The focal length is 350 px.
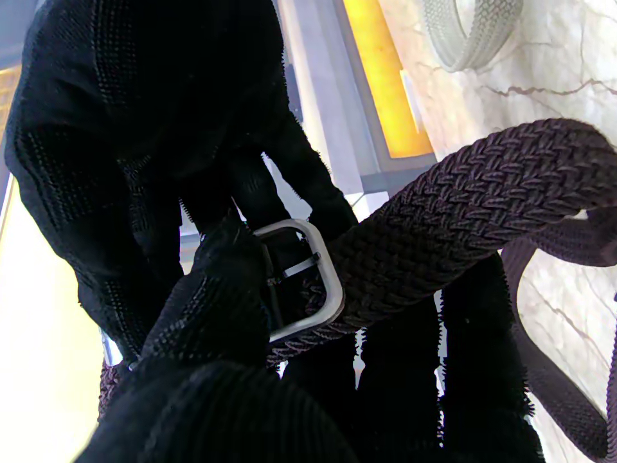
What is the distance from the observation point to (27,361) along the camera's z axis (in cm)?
42.5

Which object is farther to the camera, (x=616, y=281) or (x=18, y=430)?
(x=18, y=430)

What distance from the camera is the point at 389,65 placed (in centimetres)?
57.5

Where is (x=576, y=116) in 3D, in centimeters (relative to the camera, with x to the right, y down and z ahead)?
(16.5, -7.0, 21.5)

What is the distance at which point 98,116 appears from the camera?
0.098 meters

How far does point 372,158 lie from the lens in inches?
20.36

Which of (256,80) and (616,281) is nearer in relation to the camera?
(256,80)

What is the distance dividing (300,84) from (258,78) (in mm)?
471

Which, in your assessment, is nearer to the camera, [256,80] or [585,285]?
[256,80]

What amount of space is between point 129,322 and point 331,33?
632 millimetres

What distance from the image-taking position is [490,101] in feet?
1.043

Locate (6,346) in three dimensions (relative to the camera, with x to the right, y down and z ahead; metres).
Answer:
(-0.378, 0.144, 0.435)

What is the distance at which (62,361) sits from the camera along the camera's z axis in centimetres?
42.2

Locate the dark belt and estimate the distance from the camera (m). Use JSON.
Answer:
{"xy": [476, 193], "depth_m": 0.098}

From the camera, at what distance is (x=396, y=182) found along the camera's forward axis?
1.650 ft

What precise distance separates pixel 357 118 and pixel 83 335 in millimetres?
477

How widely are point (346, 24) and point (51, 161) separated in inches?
25.10

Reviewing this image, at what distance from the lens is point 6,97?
631 millimetres
